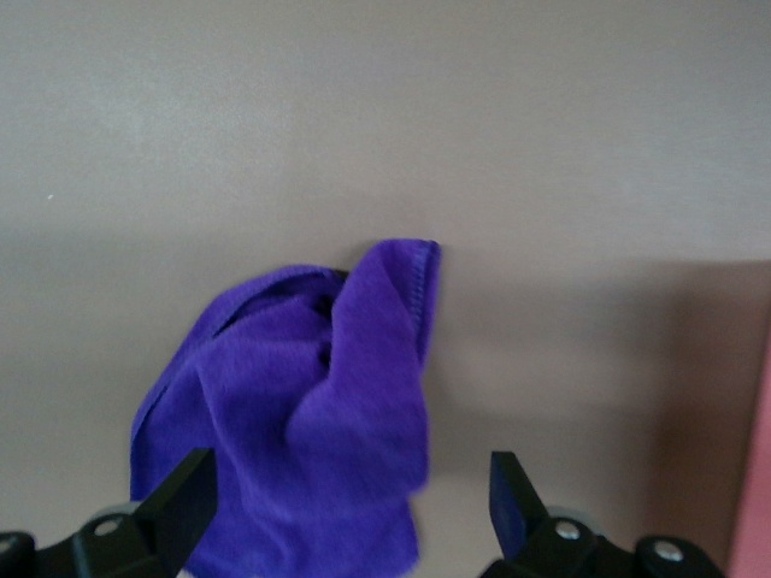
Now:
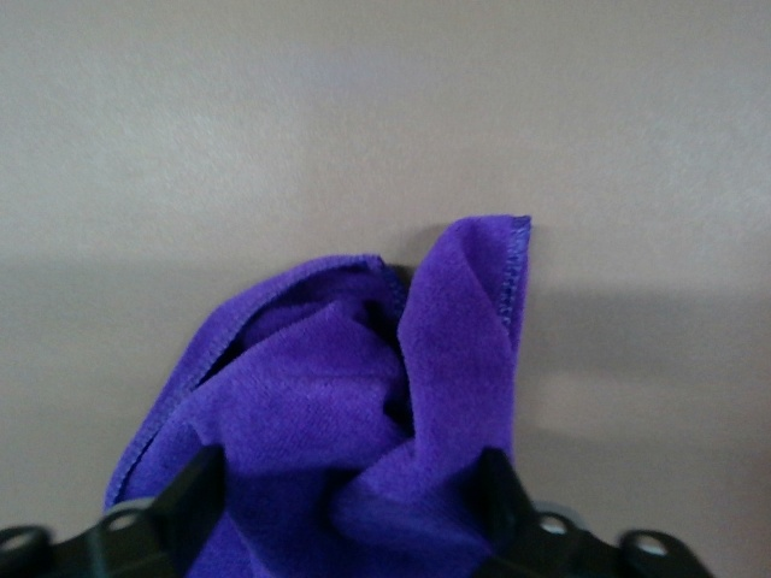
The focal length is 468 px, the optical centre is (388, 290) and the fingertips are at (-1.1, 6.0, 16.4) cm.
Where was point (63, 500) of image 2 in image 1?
[99, 426]
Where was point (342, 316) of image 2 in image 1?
[303, 305]
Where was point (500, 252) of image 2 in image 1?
[409, 263]
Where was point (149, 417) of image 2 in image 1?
[167, 369]
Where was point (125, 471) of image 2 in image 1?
[147, 408]
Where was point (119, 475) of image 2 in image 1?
[143, 410]
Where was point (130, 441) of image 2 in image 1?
[152, 385]
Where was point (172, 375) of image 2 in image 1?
[185, 340]
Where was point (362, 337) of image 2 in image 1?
[314, 319]
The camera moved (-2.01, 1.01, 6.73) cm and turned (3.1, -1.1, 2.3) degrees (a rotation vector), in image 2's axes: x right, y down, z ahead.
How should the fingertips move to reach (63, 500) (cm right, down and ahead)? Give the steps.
Match in image 1: (99, 426)
Lens distortion: small
Without the rotation = (99, 426) rotated by (-3.1, 1.1, -2.3) degrees = (112, 464)
Parallax in x = 112 - 63 = 49 px
Pixels from centre = 112 - 388 = -276 px
Depth = (focal length * move right - pixels from centre * move ahead) / parallax = (468 * (-2.01) - (-276) * 6.73) / 49 = (-940.68 - (-1857.48)) / 49 = 916.8 / 49 = 18.7 cm
Right of the camera ≈ -13.1 cm
Down from the camera ≈ 8.5 cm
Offset = (right, down, depth) - fingertips = (-13.1, 8.5, 18.7) - (-1.1, 6.0, 16.4) = (-12.0, 2.5, 2.3) cm
Would the fingertips close on that exact spot? no
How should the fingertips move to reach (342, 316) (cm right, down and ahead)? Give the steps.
Match in image 1: (303, 305)
Lens distortion: small
Without the rotation = (303, 305) rotated by (-3.1, 1.1, -2.3) degrees = (313, 334)
Parallax in x = 313 - 342 = -29 px
Pixels from centre = 313 - 388 = -75 px
Depth = (focal length * move right - pixels from centre * move ahead) / parallax = (468 * (-2.01) - (-75) * 6.73) / (-29) = (-940.68 - (-504.75)) / (-29) = -435.93 / (-29) = 15.0 cm
Right of the camera = (x - centre x) * depth / focal length = (342 - 388) * 15.0 / 468 = -1.5 cm
Down from the camera = (y - centre y) * depth / focal length = (316 - 290) * 15.0 / 468 = 0.8 cm
Offset = (right, down, depth) - fingertips = (-1.5, 0.8, 15.0) - (-1.1, 6.0, 16.4) = (-0.4, -5.2, -1.4) cm
Would the fingertips close on that exact spot? no
